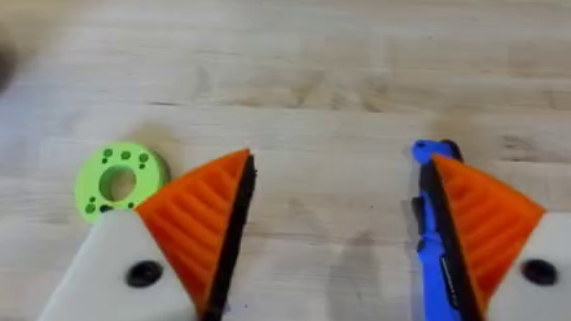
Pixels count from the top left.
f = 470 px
real distance the point at [42, 290] to the green disc at [119, 177] ... 128 millimetres
nearest pick (the blue screwdriver at [435, 269], the green disc at [119, 177]) ... the blue screwdriver
3D distance between the point at [9, 203] and the blue screwdriver at [435, 269] ... 433 millimetres
the point at [180, 89] depth from viewpoint ... 530 millimetres
point-to-point distance the point at [92, 8]–the point at [180, 89] ... 164 millimetres
the point at [9, 203] depth ... 520 millimetres
more distant: the point at [42, 290] or the point at [429, 276] ... the point at [42, 290]
